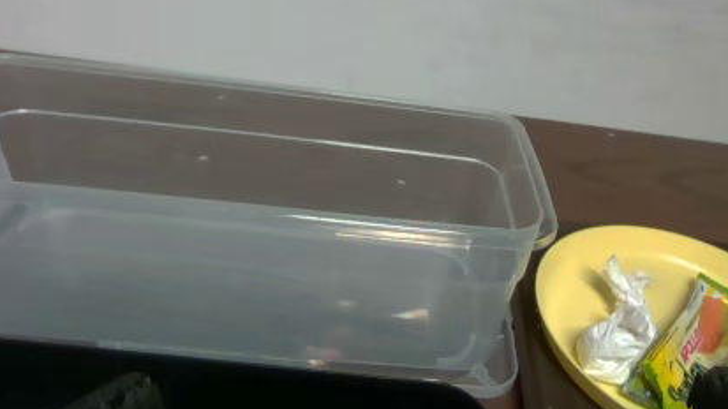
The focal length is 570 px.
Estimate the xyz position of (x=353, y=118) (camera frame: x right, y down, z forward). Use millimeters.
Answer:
(-6, -52, 352)

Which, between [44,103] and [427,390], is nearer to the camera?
[427,390]

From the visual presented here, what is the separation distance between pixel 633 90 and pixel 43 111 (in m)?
0.524

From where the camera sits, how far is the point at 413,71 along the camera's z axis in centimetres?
58.5

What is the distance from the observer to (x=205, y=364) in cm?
25.3

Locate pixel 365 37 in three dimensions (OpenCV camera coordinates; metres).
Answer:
(0.003, -0.166, 0.572)

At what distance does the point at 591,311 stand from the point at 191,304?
23.4 centimetres

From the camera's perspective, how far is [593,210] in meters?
0.455

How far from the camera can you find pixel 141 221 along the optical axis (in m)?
0.254

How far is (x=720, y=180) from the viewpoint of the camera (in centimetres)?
51.8

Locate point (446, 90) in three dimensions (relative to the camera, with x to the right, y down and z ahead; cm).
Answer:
(8.7, -11.9, 59.4)

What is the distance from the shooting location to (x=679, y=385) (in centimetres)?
29.5

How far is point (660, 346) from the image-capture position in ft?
0.993

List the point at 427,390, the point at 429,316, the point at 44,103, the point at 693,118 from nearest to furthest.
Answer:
the point at 427,390
the point at 429,316
the point at 44,103
the point at 693,118

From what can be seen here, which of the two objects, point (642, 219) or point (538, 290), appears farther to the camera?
point (642, 219)

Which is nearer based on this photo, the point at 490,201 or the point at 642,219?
the point at 490,201

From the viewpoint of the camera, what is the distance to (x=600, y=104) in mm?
586

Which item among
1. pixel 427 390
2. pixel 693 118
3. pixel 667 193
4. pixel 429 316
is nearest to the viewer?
pixel 427 390

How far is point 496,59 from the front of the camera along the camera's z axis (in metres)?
0.571

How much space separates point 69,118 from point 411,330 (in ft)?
0.804

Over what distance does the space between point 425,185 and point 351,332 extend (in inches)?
4.69

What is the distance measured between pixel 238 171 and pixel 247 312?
0.395ft

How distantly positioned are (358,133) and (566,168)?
244 millimetres
